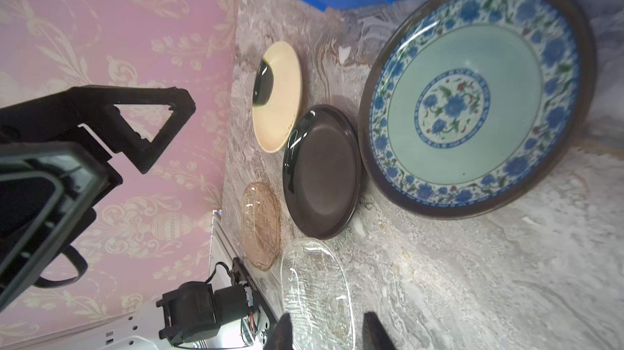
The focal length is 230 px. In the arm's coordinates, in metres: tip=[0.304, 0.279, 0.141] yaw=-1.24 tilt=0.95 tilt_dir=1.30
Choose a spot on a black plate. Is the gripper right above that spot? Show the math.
Black plate: at (321, 156)
Spot straight below the gripper: (452, 268)
Error right in the image ≈ -0.143 m
Error up in the image ≈ 0.100 m
Image right, in the arm's axes = (cos(yaw), sin(yaw)) = (cos(-1.24), sin(-1.24)) = (0.325, -0.946)
Image up, in the arm's axes = (-sin(yaw), cos(yaw)) = (0.946, 0.325)
Move = error right * image right + error up * image up = -0.143 * (0.325, -0.946) + 0.100 * (0.946, 0.325) = (0.048, 0.168) m
New position = tip + move = (0.304, 0.279) + (0.048, 0.168) = (0.352, 0.447) m
Length of the move = sqrt(0.048^2 + 0.168^2) = 0.175 m
Lined up (within 0.02 m)? 0.175 >= 0.02, so no
